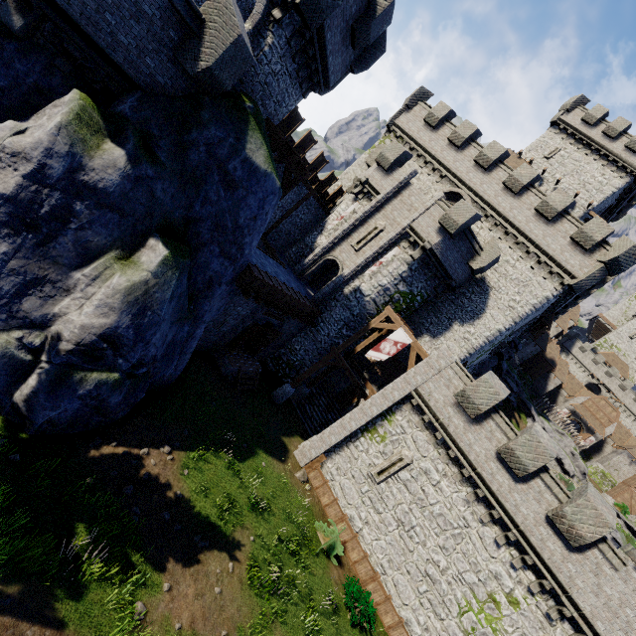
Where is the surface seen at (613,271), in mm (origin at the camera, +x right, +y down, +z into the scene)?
(18565, -2902, 19969)

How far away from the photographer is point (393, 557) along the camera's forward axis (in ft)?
53.7

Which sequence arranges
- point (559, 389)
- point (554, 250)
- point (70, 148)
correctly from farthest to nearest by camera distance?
point (559, 389) → point (554, 250) → point (70, 148)

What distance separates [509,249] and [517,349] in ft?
70.1

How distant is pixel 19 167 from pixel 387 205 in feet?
65.3

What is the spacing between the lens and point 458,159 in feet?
82.6

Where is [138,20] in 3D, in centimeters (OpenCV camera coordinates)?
(-464, -771, 823)

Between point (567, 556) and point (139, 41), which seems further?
point (567, 556)

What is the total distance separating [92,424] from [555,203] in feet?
92.1

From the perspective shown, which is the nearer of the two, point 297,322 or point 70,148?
point 70,148

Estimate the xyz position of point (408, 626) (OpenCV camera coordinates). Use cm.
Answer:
(444, 1506, 1552)

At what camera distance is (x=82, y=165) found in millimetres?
8258

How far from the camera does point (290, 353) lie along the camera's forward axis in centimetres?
2353

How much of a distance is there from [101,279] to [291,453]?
14170 millimetres

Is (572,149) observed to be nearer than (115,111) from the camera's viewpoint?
No

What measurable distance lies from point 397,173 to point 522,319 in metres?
13.3

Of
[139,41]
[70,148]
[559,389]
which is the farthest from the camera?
[559,389]

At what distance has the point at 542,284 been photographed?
70.5ft

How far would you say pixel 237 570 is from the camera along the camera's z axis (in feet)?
37.4

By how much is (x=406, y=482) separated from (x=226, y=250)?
14725 millimetres

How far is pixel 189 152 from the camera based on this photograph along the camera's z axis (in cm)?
1009

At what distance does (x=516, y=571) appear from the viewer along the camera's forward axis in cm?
1435

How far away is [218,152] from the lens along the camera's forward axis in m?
10.9
